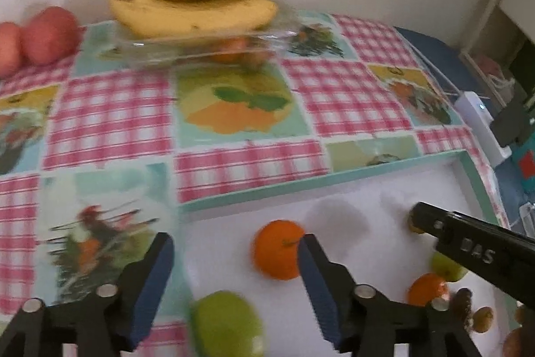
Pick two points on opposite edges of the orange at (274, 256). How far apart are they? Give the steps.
True size ≈ 3.8 cm
Endpoints: (272, 279), (280, 219)
Size in pixels = √((280 − 272)² + (279 − 219)²) = 61 px
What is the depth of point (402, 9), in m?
0.365
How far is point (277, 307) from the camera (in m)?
0.162
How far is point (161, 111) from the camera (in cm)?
23.5
